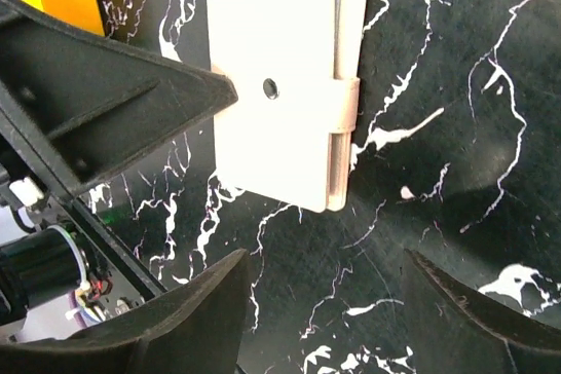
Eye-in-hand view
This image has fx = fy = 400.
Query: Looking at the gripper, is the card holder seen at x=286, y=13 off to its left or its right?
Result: Left
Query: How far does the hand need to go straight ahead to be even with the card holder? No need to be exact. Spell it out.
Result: Eight centimetres
